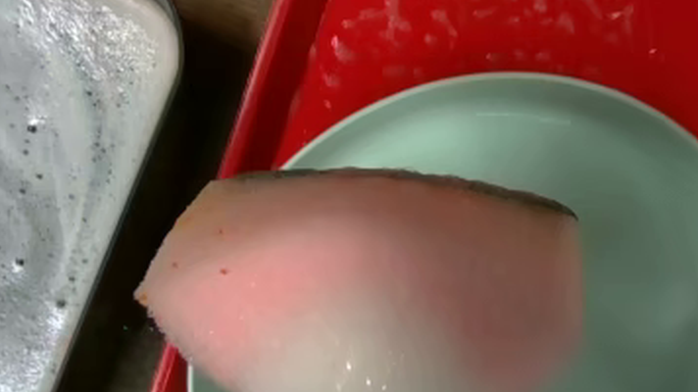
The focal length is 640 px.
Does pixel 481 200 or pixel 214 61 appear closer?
pixel 481 200

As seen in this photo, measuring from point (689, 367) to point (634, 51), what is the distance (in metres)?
0.11

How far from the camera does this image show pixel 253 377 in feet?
0.26

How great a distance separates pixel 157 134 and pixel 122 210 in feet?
0.08

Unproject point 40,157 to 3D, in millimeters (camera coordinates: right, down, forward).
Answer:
(-90, -11, 191)

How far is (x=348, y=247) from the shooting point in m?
0.08

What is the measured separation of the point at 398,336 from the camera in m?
0.07

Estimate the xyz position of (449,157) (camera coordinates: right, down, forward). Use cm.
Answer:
(3.1, -1.2, 19.6)

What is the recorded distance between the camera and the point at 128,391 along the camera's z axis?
0.21m

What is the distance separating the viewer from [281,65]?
182mm

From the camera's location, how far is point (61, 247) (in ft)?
0.64

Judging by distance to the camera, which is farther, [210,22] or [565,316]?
[210,22]

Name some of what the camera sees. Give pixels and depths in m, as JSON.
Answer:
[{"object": "foamy pink sponge", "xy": [373, 294], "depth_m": 0.077}]

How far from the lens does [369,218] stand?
0.08 metres

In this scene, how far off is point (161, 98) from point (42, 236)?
5.6 centimetres

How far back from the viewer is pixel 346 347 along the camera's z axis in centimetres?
7.5
